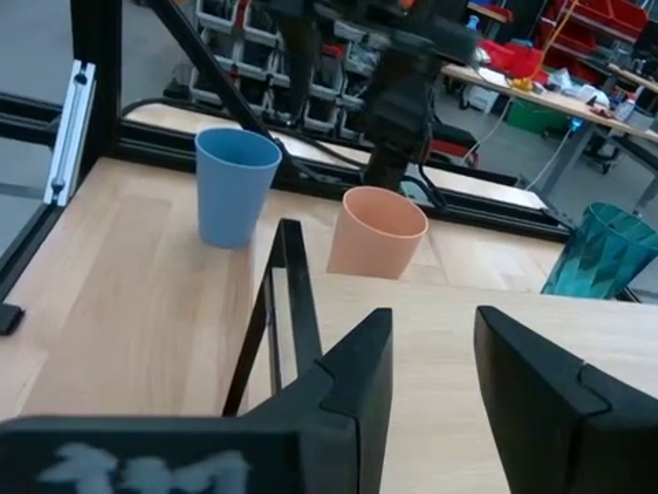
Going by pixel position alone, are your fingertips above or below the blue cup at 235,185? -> below
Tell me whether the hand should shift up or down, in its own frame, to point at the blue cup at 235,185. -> down
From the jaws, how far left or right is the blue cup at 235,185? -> left 0.157 m
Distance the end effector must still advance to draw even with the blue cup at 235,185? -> 0.313 m
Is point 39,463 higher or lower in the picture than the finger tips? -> lower
